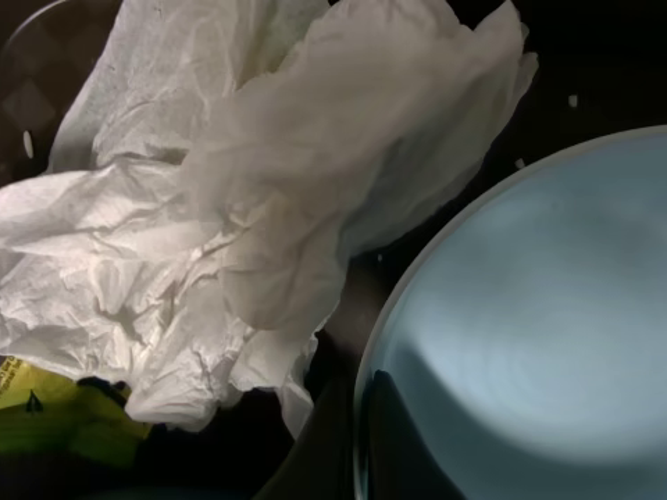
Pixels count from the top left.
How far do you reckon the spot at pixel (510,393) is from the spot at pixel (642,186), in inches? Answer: Roughly 2.4 inches
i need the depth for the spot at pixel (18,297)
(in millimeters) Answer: Roughly 106 millimeters
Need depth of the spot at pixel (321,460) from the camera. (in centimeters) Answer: Roughly 6.3 centimeters
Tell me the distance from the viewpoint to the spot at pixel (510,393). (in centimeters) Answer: Roughly 12.0 centimeters
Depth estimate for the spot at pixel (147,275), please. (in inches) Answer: Roughly 4.1 inches
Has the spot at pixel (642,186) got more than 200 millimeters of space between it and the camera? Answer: Nope
